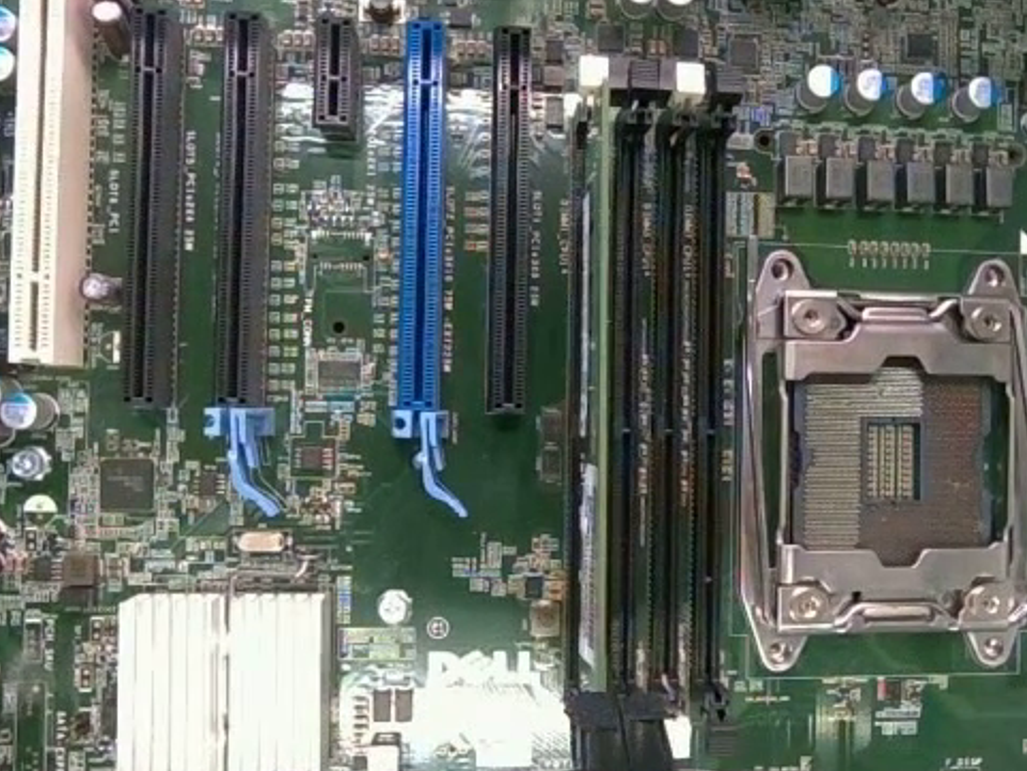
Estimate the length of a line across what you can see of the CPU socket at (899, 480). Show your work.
Physical size: about 8.4 cm
Edge pixels: (899, 293), (899, 631)
Size in pixels = 631 - 293 = 338 px
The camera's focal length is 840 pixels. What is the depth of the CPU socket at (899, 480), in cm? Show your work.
Depth = focal length * physical size / size in pixels = 840 * 8.4 / 338 = 20.9 cm
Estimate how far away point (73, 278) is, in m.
0.188
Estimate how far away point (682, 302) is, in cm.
20.5
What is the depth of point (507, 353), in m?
0.200
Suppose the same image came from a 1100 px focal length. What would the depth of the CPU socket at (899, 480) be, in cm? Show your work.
Depth = focal length * physical size / size in pixels = 1100 * 8.4 / 338 = 27.3 cm
